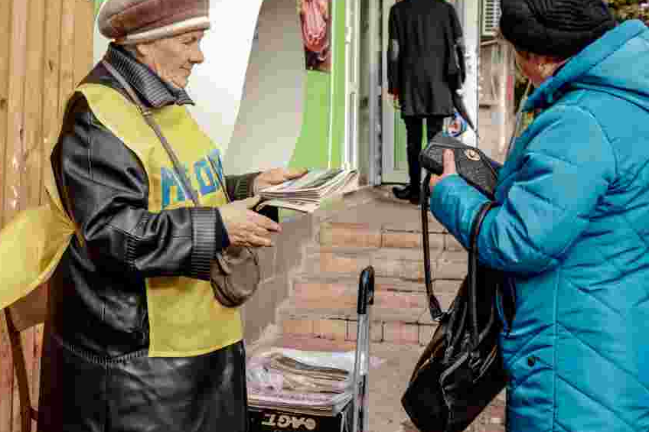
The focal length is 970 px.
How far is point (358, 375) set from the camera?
3036 millimetres

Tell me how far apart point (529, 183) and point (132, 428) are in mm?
1017

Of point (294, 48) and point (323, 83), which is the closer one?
point (294, 48)

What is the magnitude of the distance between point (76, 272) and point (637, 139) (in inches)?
49.3

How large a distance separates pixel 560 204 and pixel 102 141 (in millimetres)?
975

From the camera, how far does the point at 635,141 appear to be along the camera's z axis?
208 centimetres

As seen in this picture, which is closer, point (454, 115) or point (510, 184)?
point (510, 184)

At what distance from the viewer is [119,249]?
1989 millimetres

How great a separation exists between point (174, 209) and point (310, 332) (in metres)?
4.24

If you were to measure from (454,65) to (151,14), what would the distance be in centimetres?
624

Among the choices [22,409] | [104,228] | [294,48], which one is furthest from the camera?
[294,48]

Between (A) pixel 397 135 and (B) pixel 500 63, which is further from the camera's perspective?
(B) pixel 500 63

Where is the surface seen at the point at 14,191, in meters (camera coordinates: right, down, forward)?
(-0.97, -0.08, 3.04)

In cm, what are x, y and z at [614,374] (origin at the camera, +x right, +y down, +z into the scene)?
(64, 35, 214)

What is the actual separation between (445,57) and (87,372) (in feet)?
21.3

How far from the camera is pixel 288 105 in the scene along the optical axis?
11.8 ft

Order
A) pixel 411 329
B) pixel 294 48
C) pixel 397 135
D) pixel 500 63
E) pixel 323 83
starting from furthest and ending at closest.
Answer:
pixel 500 63 > pixel 397 135 > pixel 323 83 > pixel 411 329 > pixel 294 48

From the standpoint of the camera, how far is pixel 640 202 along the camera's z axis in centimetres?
211

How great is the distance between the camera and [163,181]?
211 cm

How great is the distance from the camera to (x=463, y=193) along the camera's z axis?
228 centimetres

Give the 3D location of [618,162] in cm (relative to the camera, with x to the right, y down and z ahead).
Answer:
(63, -11, 207)

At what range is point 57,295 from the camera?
219 centimetres

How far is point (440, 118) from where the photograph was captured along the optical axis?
834cm
